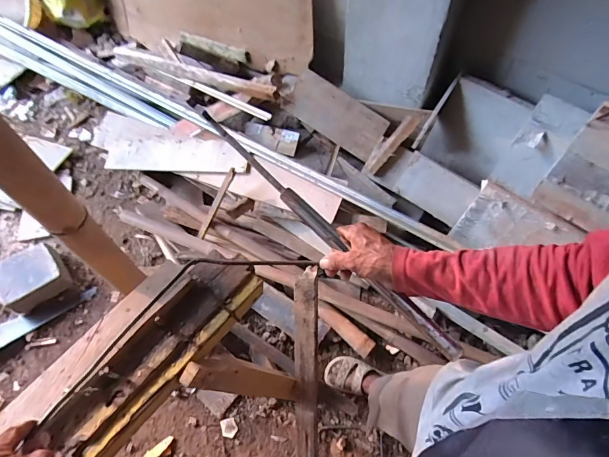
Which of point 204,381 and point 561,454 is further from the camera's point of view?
point 204,381

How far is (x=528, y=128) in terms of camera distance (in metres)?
1.293

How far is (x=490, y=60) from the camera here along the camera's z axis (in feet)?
4.199

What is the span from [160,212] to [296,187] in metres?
0.679

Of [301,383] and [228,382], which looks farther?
[301,383]

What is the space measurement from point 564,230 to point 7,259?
2.108 meters

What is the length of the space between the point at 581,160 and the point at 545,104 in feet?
0.795

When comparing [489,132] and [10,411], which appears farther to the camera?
[489,132]

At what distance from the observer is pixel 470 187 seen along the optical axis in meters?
1.375

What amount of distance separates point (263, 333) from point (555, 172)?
1172mm

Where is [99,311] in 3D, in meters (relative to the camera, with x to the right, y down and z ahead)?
(-0.810, 0.328, 1.527)

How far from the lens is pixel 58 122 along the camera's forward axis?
2.175 meters

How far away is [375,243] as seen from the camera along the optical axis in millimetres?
509

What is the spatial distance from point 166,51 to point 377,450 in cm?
212.2

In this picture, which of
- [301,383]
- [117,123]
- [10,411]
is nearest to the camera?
[10,411]

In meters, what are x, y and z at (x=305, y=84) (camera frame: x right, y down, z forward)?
(0.006, -0.615, 1.597)

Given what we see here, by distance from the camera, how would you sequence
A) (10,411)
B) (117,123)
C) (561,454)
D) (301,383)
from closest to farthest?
(561,454) < (10,411) < (301,383) < (117,123)

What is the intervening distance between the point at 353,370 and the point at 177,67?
5.574 ft

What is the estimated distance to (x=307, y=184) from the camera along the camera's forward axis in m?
1.450

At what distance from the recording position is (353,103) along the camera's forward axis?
1.553 metres

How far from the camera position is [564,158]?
116.1 centimetres

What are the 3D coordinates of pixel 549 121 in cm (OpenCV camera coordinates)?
(85.1, -36.9, 125.3)

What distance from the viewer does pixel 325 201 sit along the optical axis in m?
1.429
